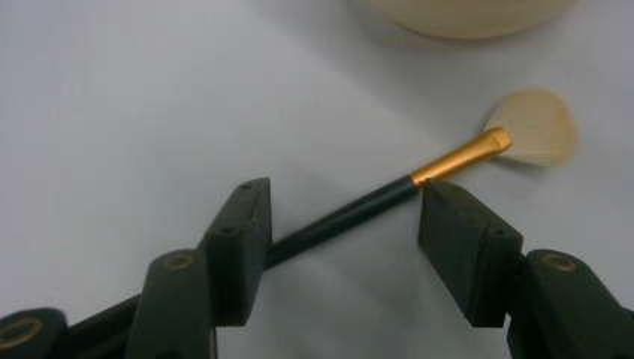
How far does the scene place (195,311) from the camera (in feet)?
0.17

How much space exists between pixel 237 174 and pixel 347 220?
4.4 cm

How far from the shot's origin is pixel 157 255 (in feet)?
0.39

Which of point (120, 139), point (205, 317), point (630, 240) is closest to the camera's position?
point (205, 317)

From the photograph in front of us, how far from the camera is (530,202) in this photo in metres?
0.11

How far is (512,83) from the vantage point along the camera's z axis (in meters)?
0.12

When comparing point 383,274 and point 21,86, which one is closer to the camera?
point 383,274

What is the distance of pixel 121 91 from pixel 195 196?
5.3 centimetres

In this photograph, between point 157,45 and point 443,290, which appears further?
point 157,45

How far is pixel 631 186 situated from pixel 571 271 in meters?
0.07

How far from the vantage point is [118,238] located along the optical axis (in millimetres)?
120

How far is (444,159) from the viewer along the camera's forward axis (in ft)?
0.35

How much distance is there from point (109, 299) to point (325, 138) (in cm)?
9.8

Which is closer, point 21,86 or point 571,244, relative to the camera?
point 571,244

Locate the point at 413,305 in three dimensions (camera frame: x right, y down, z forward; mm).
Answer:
(32, 42, 107)

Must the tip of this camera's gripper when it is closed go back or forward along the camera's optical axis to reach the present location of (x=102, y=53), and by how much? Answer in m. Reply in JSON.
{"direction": "forward", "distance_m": 0.020}

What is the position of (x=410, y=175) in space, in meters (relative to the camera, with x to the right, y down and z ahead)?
(0.032, -0.001, 0.110)

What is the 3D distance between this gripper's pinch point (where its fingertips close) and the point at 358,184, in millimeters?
8

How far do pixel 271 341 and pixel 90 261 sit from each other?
74mm

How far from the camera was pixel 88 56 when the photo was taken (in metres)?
0.13

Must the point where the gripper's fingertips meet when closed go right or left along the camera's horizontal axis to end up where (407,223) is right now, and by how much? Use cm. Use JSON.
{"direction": "right", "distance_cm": 2.2}

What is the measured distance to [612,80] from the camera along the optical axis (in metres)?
0.11

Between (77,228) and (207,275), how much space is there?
9.3cm

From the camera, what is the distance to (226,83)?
0.12 m

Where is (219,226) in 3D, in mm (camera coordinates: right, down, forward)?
(-21, 10, 70)

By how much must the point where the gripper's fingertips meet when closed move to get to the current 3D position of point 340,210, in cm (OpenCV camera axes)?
(-0.1, 0.4, -0.1)

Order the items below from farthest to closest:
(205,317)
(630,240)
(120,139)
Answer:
1. (120,139)
2. (630,240)
3. (205,317)
